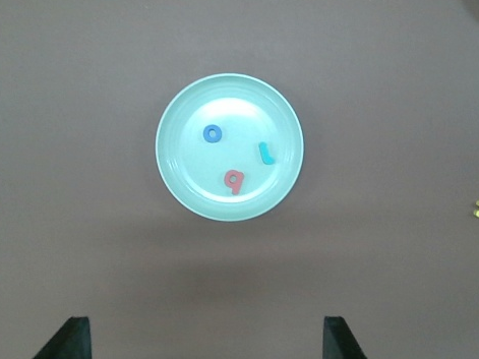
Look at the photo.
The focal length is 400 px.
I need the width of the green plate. Best guess: 0.197 metres.
